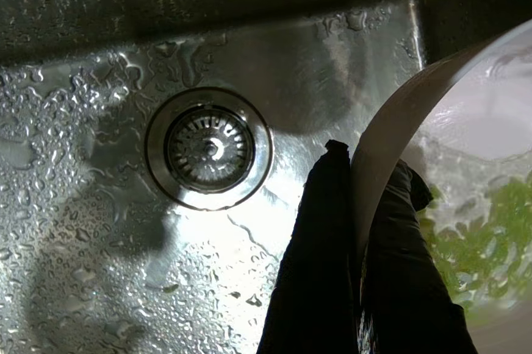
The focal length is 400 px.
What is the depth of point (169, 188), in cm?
37.2
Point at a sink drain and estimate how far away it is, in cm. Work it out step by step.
Location: (207, 146)
Opposite edges: (149, 168), (267, 129)
Apparent size = √((267 − 149)² + (168 − 129)²) = 124 px
Actual size ≈ 11.4 cm
Depth = focal length × actual size / apparent size = 400 × 11.4 / 124 = 36.8 cm
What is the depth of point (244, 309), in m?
0.42
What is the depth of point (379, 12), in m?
0.38
